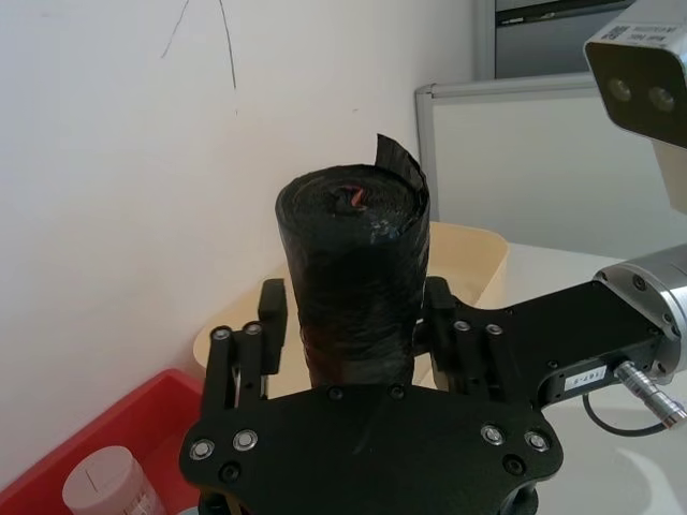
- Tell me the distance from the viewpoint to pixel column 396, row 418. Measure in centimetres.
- About 10.8 cm.
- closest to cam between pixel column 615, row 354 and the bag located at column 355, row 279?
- The bag located at column 355, row 279.
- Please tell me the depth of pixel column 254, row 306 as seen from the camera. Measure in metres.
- About 0.530 m.
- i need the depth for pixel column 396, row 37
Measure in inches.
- About 27.5 in.
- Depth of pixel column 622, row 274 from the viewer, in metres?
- About 0.202 m.
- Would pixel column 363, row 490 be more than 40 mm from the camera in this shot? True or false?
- True.
